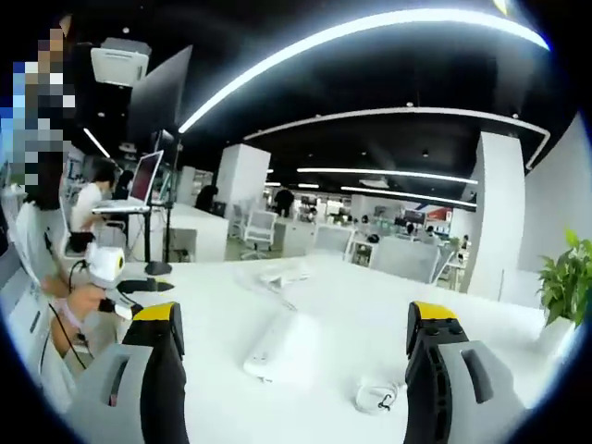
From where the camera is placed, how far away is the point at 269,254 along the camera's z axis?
10.823 feet

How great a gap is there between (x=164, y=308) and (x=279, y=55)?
7.439 ft

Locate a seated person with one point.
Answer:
(92, 194)

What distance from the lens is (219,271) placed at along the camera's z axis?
676 millimetres

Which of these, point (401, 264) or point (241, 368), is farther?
point (401, 264)

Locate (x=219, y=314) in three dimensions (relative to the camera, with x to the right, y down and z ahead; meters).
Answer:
(-0.179, 0.221, 0.405)

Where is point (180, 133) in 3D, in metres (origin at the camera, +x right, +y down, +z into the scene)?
(-2.921, -2.246, 4.029)

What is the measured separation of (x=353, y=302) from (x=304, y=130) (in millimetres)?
3642

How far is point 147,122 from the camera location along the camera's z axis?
57.8 centimetres

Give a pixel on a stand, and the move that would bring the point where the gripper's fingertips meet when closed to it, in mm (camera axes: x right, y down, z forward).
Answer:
(147,239), offset (-767, 35, 666)

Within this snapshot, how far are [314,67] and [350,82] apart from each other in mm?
485

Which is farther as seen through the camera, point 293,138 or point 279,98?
point 293,138

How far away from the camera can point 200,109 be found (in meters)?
2.894

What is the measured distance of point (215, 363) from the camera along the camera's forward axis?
0.245 m

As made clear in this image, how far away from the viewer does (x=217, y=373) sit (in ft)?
0.738

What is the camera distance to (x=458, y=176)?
2875 mm

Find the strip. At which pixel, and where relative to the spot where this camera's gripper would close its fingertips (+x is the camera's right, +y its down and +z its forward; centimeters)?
[277, 347], offset (-4.3, 17.6, 17.8)

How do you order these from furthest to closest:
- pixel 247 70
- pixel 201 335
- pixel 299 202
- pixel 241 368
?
pixel 299 202
pixel 247 70
pixel 201 335
pixel 241 368

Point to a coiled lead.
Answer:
(379, 398)

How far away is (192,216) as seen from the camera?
2.003m

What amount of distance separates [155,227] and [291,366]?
74.78 inches
